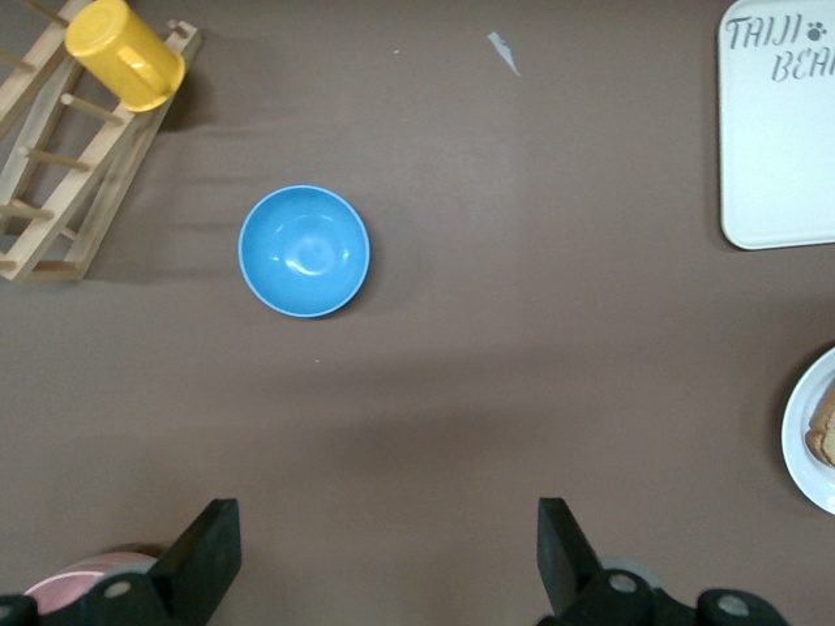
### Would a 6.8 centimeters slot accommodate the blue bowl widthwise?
nope

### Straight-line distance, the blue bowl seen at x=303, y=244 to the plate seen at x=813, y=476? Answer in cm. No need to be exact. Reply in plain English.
A string stretched from the blue bowl seen at x=303, y=244 to the plate seen at x=813, y=476 would measure 63 centimeters.

